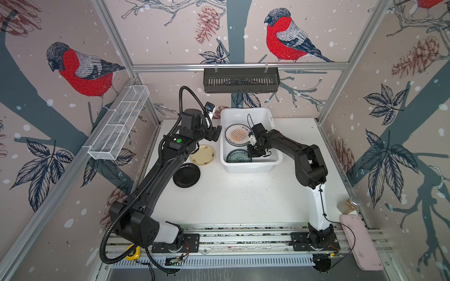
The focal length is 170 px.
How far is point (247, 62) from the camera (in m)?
0.953
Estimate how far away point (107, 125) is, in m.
0.733
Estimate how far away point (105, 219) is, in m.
0.767
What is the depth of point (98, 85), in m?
0.747
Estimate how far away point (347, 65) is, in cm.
93.1
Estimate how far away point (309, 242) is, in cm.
73.2
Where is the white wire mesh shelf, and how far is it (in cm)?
(105, 146), 70.6 cm
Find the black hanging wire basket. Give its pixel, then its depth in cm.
(225, 80), 108.1 cm
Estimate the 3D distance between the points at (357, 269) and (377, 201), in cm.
30.5
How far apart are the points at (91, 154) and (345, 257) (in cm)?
109.2
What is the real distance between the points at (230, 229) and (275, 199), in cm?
26.7
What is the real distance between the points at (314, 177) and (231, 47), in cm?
74.1
